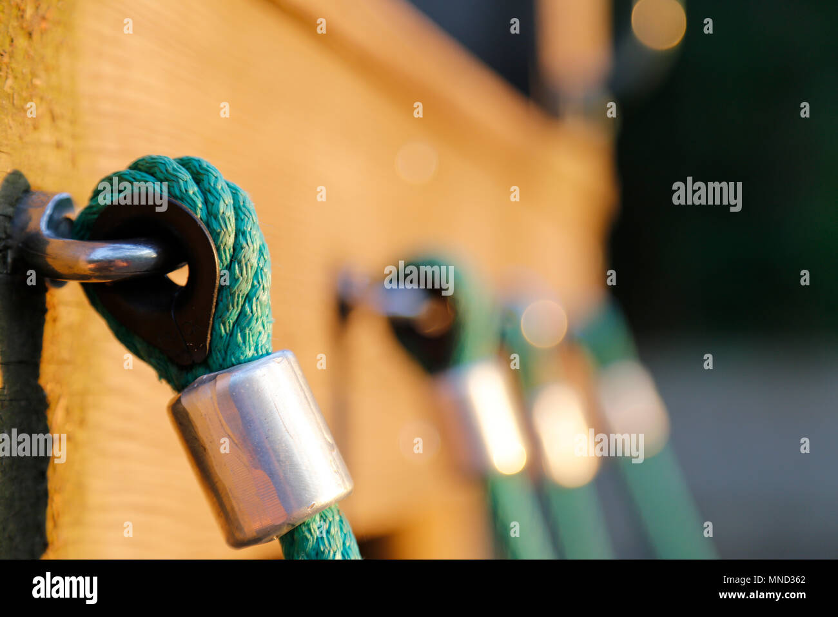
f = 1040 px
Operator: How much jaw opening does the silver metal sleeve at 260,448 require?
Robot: ~3.5 centimetres
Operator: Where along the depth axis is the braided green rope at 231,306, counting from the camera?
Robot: ~26.6 centimetres
